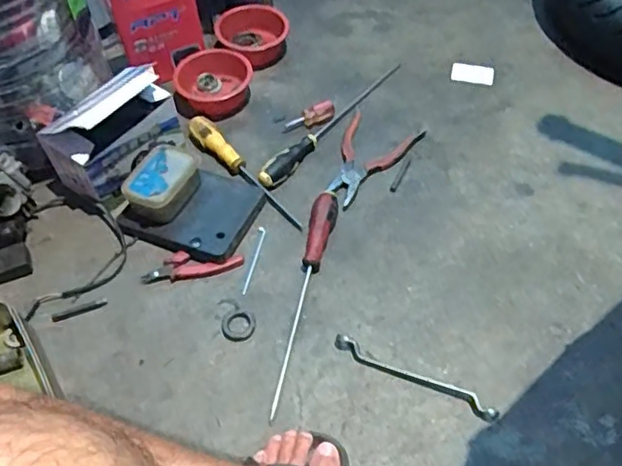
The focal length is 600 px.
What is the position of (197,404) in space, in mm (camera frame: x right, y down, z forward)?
(-127, 193, 670)

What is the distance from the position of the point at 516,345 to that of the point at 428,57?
550 millimetres

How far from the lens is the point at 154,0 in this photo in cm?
88.7

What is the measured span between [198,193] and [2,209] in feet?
0.825

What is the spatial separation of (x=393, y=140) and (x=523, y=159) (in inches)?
7.70

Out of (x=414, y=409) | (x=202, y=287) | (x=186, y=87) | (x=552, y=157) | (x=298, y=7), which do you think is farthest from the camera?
(x=298, y=7)

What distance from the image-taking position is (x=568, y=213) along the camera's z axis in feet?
2.713

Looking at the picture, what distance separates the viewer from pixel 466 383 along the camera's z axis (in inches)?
26.91

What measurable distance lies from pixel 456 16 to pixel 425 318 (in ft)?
2.123

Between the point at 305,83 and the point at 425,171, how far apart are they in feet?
0.903

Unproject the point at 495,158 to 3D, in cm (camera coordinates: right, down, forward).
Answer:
(27.5, -11.1, 88.3)

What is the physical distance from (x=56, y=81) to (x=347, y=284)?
468mm

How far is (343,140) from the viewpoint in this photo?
2.975ft

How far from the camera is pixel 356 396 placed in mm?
678

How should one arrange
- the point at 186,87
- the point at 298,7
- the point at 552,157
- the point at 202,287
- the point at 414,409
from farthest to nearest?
the point at 298,7
the point at 186,87
the point at 552,157
the point at 202,287
the point at 414,409

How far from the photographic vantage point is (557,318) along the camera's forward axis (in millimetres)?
730

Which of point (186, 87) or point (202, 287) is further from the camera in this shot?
point (186, 87)

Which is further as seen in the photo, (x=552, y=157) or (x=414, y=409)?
(x=552, y=157)

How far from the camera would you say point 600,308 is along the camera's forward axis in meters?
0.736

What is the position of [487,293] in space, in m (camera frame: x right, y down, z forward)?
(0.226, 0.077, 0.753)

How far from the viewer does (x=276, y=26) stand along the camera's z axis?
1.045 metres

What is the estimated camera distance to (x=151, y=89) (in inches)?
31.81

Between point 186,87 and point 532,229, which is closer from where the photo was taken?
point 532,229
